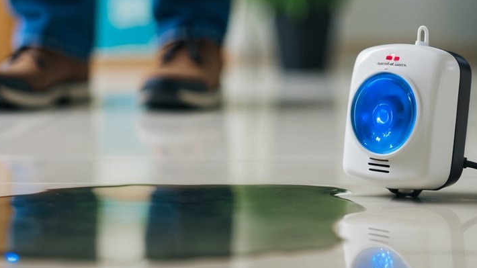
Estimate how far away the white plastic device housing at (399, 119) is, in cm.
70.6
